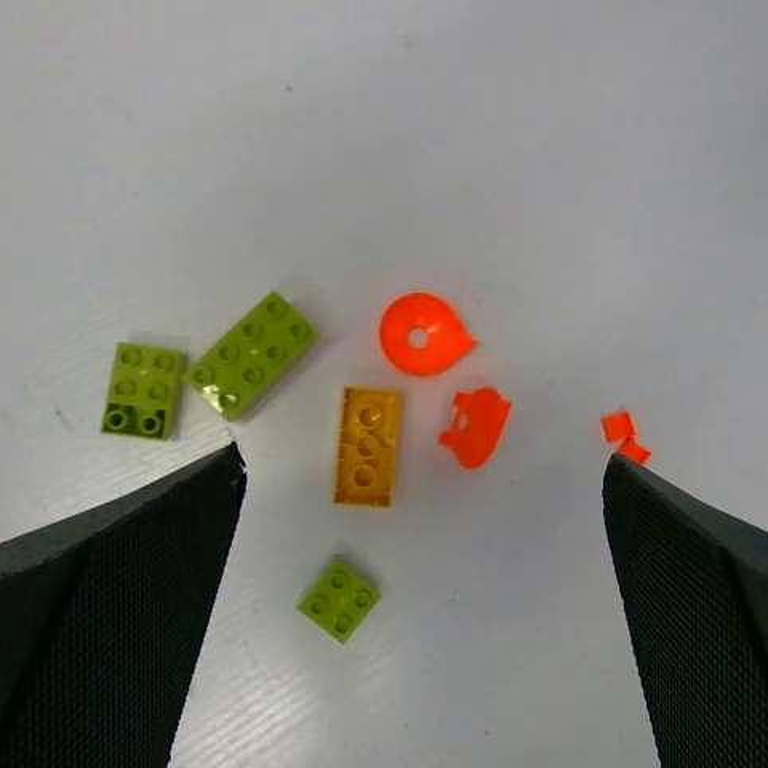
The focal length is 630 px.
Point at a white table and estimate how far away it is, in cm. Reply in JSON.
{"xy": [607, 192], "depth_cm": 40.7}
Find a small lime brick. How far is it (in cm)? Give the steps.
Position in the image: (340, 599)
Edges: (319, 626), (360, 573)
Span in pixels = sqrt((360 - 319)^2 + (626 - 573)^2) = 67 px
Real span ≈ 3.4 cm
Depth = focal length * real span / span in pixels = 630 * 3.4 / 67 = 32.0 cm
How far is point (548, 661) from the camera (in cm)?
36.6
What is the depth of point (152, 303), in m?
0.342
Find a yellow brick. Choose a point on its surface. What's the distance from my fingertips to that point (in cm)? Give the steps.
Where the fingertips would meet: at (419, 462), depth ≈ 14.9 cm
Yellow brick: at (367, 447), depth ≈ 34.1 cm
Ahead = object depth - fingertip depth = 34.1 - 14.9 = 19.2 cm
Right of the fingertips ≈ -3.6 cm
Down from the fingertips ≈ 1.5 cm
Straight-line distance = sqrt(ahead^2 + right^2 + down^2) = sqrt(19.2^2 + (-3.6)^2 + 1.5^2) = 19.6 cm
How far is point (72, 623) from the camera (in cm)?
8.3
